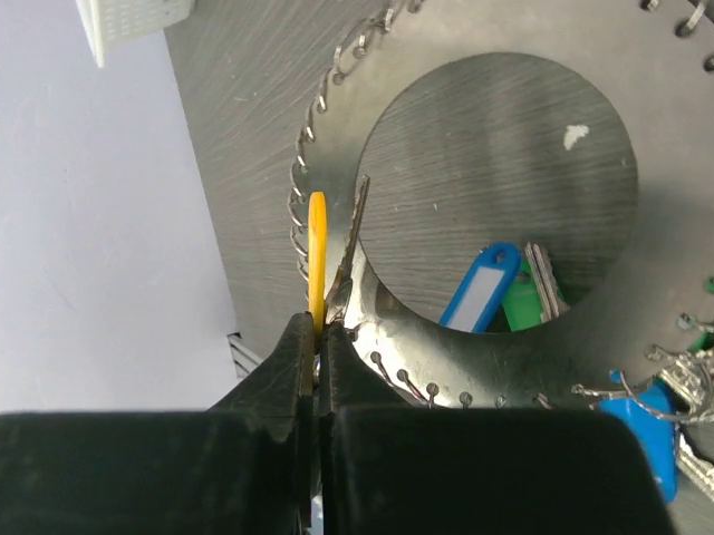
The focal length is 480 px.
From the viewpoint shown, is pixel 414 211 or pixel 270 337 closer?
pixel 414 211

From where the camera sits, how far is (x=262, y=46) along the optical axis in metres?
0.370

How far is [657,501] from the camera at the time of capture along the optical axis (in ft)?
0.109

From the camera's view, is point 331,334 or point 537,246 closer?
point 331,334

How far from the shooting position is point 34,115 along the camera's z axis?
636 millimetres

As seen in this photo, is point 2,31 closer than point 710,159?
No

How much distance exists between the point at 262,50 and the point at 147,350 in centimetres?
52.6

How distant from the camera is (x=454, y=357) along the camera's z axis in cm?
16.7

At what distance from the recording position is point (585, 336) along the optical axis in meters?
0.144

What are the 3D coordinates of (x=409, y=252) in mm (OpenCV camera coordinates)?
(29, -8, 271)

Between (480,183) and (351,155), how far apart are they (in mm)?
63

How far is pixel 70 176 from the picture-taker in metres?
0.662

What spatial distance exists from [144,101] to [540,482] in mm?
796

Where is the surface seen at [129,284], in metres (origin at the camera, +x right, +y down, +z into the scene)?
(-0.344, 0.026, 0.709)

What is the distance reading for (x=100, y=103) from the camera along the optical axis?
67.8 centimetres

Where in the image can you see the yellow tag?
(317,254)

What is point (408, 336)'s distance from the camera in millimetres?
172

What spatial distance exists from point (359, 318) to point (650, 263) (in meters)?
0.090
